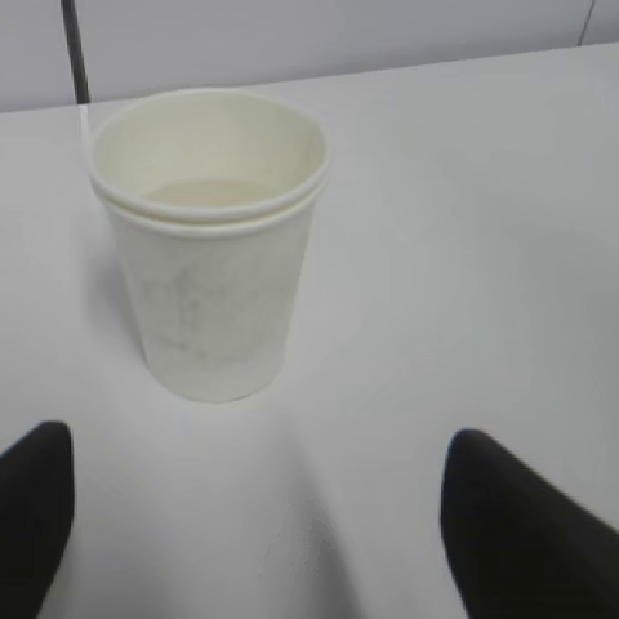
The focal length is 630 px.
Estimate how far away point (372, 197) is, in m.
0.314
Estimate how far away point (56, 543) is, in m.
0.101
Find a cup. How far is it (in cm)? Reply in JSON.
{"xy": [208, 177], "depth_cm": 22.0}
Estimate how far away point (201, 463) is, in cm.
19.7
